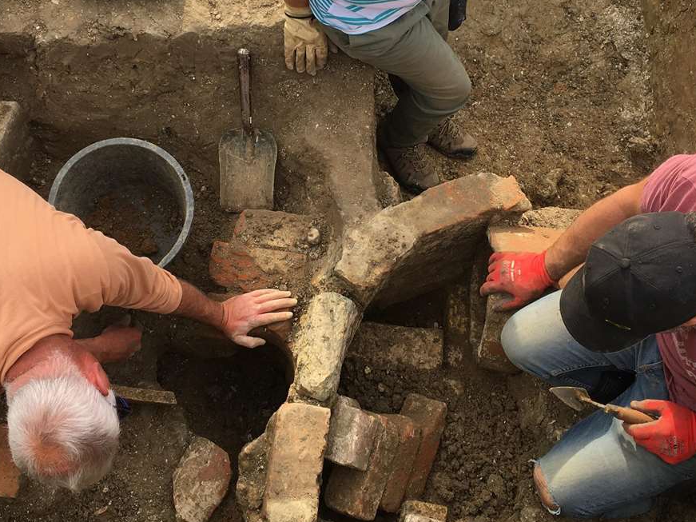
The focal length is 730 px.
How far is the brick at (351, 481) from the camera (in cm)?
257.2
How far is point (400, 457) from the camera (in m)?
2.65
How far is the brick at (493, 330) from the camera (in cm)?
292.0
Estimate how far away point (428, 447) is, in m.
2.73
